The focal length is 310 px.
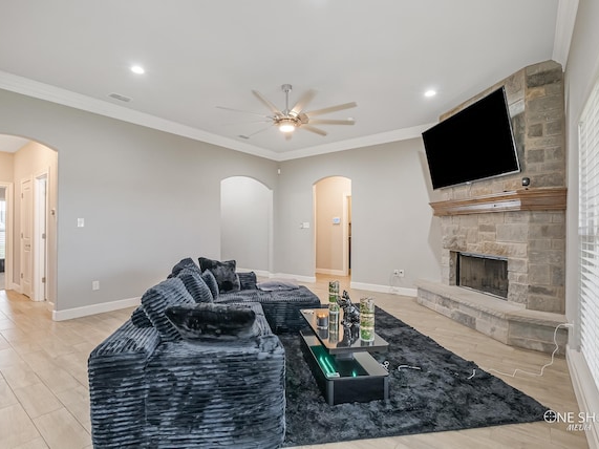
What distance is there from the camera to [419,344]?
11.0ft

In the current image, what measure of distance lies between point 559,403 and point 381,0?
10.8ft

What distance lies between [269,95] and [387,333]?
3.34 meters

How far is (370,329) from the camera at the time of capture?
234cm

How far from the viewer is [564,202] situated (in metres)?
3.23

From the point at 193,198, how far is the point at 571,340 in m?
5.39

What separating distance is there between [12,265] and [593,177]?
28.0 ft

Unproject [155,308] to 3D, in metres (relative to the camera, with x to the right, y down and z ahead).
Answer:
(-0.88, 0.52, 1.88)

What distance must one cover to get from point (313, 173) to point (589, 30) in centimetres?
513

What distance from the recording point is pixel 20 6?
247cm

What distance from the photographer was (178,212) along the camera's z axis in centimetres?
538

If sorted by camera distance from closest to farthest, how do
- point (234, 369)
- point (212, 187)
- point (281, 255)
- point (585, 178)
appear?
1. point (234, 369)
2. point (585, 178)
3. point (212, 187)
4. point (281, 255)

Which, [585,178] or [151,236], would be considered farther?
[151,236]

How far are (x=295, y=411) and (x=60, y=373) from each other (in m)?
2.08

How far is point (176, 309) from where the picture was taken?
1.78m

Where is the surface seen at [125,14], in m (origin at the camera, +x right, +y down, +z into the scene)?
(-1.46, -1.76, 2.57)

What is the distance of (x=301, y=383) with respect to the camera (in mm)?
2474

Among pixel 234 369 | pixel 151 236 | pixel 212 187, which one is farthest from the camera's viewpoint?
pixel 212 187

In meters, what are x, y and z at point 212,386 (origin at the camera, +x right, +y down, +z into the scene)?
(-0.48, 0.89, 1.70)

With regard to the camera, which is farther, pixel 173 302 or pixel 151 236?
pixel 151 236

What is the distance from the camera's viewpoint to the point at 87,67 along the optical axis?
11.2 feet

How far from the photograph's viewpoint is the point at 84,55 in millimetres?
3164
